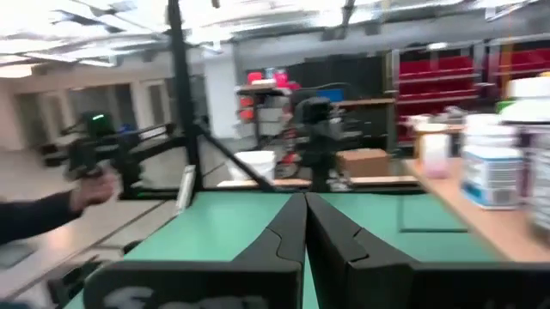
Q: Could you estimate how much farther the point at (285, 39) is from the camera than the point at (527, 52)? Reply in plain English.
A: Close to 1.12 m.
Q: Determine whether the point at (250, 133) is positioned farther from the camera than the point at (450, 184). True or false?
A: true
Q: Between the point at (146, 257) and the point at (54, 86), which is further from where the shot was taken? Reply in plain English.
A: The more distant is the point at (54, 86).
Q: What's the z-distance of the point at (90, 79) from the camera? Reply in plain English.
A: 4.46 m.
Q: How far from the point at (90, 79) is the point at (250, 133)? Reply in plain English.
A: They're about 3.37 m apart.
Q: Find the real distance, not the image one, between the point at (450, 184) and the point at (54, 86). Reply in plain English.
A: Just about 5.64 m.
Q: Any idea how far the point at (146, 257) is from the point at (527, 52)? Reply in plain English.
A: 4.72 m or so.
